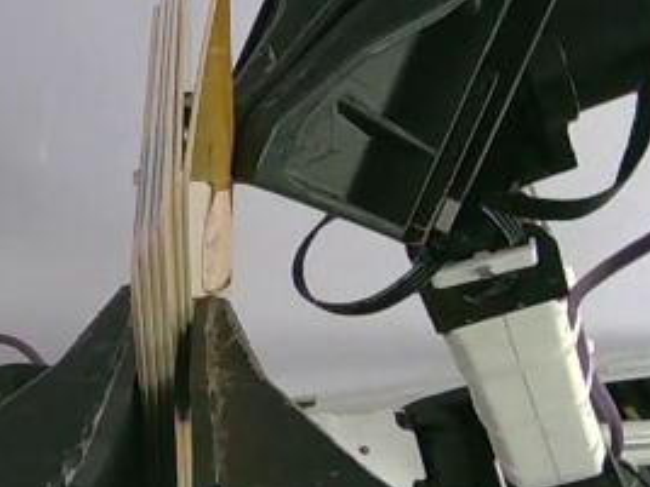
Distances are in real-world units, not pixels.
* **d(point (401,202), point (304,447)):** 15.9 cm
* **farther from lens, point (546,483) or point (401,202):** point (546,483)
* **point (464,471) depth estimate:** 56.2 cm
* **front-most of point (605,47), point (304,447):** point (304,447)
* **point (98,134) depth:** 76.5 cm
